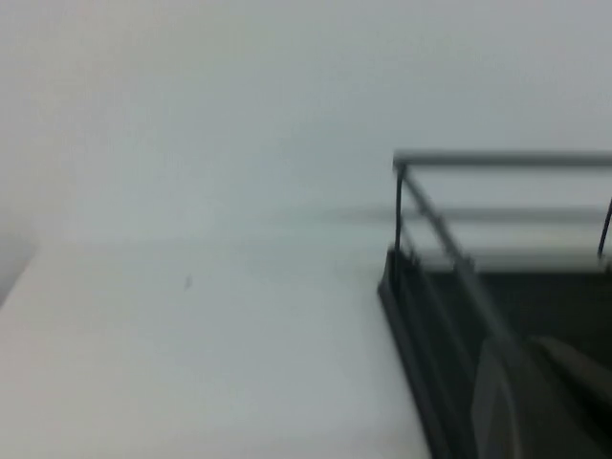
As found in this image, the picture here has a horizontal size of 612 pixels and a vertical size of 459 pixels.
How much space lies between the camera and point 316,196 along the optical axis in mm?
583

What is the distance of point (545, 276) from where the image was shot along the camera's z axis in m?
0.545

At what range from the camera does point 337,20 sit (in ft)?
1.646

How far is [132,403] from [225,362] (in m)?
0.071

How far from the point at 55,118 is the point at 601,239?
54.9cm

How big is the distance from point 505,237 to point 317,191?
211 millimetres

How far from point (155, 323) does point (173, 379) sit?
0.243 feet

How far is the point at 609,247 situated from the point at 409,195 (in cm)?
21.5

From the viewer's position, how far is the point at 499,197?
0.603 meters

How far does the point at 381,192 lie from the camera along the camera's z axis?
0.587 metres

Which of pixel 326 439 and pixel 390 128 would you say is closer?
pixel 326 439

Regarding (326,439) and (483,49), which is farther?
(483,49)

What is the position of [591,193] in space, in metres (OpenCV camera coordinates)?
(0.302, -0.051, 0.612)

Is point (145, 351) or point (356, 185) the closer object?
point (145, 351)

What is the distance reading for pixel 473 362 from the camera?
1.352 feet

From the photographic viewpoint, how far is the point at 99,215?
0.570 meters

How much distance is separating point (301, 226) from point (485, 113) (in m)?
0.209

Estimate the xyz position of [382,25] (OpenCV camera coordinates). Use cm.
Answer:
(6.9, -18.9, 50.8)

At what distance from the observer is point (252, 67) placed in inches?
20.22

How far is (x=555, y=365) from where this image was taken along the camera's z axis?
0.097 meters

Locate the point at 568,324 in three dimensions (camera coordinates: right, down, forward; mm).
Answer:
(216, 67, 477)
